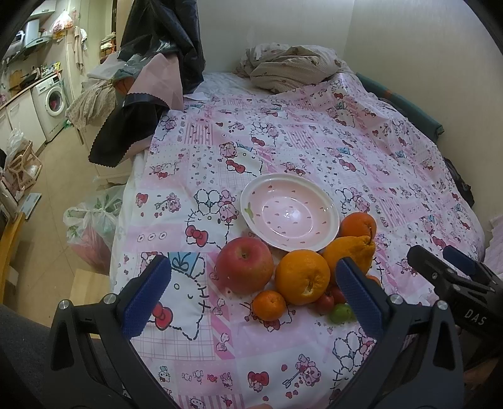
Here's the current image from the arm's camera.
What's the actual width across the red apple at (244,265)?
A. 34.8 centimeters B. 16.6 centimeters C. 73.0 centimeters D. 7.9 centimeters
D
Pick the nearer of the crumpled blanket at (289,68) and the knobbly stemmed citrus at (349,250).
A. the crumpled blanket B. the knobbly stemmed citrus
B
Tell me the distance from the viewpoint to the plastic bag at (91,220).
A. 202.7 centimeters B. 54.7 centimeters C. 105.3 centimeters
B
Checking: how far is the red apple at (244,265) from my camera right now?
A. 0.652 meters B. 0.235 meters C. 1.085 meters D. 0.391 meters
B
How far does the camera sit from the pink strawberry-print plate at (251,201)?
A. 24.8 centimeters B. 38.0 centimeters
B
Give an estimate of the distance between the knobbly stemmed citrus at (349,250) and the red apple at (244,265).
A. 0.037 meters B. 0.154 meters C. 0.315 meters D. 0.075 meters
B
